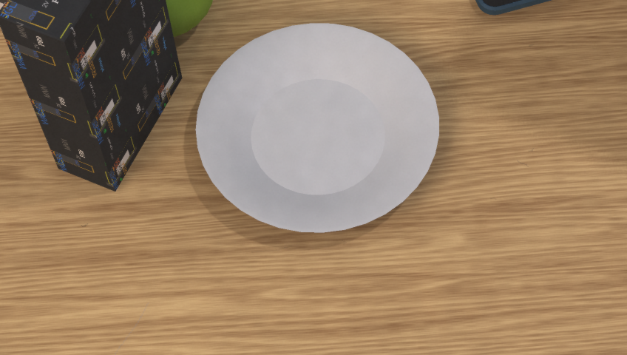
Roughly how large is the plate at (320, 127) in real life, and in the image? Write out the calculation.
Physical size ≈ 14.7 cm
Endpoints: (196, 127), (438, 127)
Size in pixels = 438 - 196 = 242 px
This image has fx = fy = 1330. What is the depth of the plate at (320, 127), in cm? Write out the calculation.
Depth = focal length × physical size / size in pixels = 1330 × 14.7 / 242 = 80.8 cm
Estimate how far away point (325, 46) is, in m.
0.839
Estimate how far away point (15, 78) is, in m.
0.850
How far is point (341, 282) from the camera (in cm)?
77.6
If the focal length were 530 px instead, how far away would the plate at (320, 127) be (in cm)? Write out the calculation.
Depth = focal length × physical size / size in pixels = 530 × 14.7 / 242 = 32.2 cm
